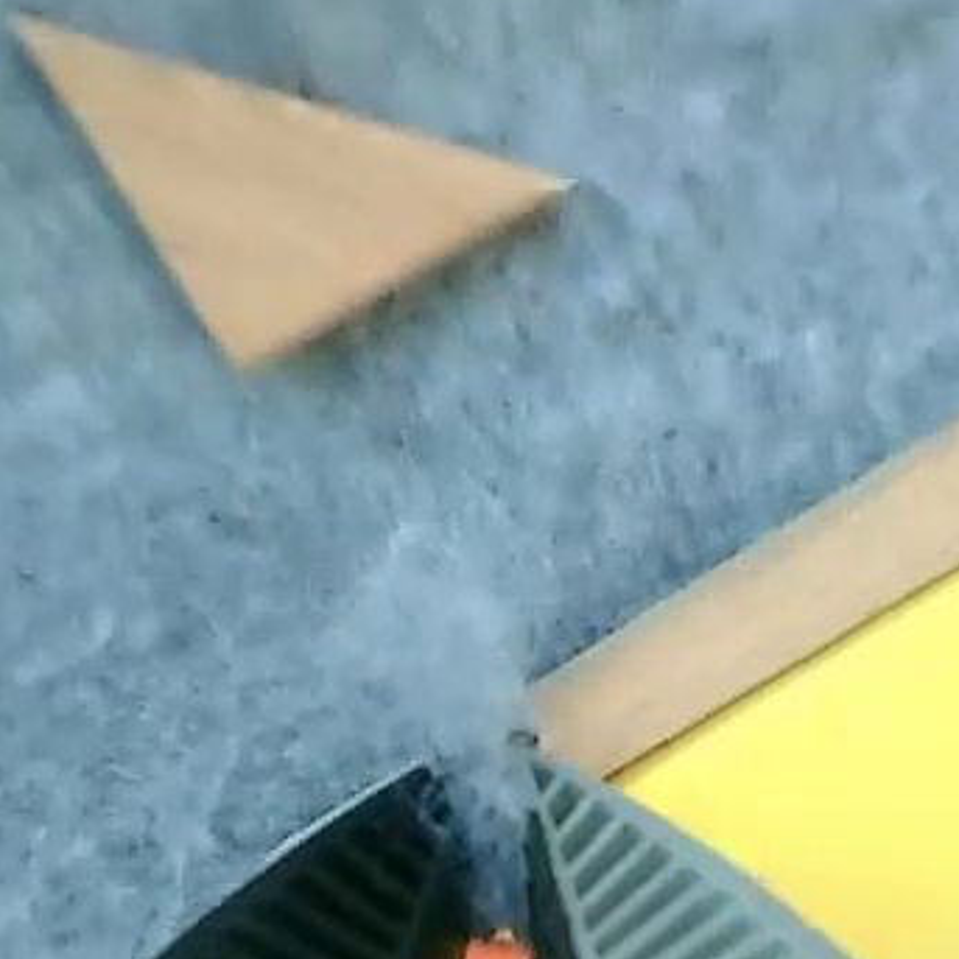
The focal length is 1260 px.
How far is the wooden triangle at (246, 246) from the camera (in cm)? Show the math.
Real size: about 2.3 cm
Edges: (218, 342), (292, 95)
Apparent size = sqrt((292 - 218)^2 + (342 - 95)^2) = 258 px
Distance from the camera = focal length * real size / apparent size = 1260 * 2.3 / 258 = 11.2 cm
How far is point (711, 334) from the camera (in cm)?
11.5
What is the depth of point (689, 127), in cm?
10.9
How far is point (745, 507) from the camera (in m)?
0.121
